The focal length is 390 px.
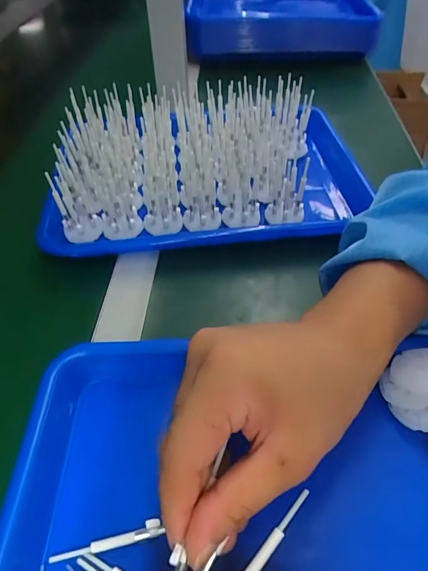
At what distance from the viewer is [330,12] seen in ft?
2.681

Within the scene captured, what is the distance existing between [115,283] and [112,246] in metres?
0.034

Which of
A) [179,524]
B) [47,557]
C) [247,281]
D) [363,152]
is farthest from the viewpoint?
[363,152]

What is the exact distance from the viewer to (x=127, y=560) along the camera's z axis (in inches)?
8.51

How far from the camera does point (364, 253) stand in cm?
26.3

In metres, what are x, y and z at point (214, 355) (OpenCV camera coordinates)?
(0.000, 0.032, 0.177)

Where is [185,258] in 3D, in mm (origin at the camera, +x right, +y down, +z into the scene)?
(-28, -26, 381)

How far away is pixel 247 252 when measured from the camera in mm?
384

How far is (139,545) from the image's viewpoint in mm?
220

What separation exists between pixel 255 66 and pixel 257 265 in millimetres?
509

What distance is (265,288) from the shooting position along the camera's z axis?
14.01 inches

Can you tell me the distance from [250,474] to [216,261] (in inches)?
8.99

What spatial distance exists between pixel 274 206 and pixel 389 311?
0.619ft

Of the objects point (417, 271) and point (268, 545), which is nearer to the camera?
point (268, 545)

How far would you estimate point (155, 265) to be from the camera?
0.374 metres

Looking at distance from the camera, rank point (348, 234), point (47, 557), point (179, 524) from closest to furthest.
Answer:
point (179, 524), point (47, 557), point (348, 234)

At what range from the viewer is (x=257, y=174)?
1.492 ft

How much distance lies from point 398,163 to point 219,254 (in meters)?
0.514

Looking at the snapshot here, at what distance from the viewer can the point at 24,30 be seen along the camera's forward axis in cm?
186.6

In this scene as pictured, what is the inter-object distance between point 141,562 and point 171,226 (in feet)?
0.901

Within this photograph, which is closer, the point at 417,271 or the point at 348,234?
the point at 417,271

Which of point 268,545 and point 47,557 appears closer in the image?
point 268,545

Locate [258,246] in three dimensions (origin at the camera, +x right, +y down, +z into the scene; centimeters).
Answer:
(4.4, -3.9, 38.7)
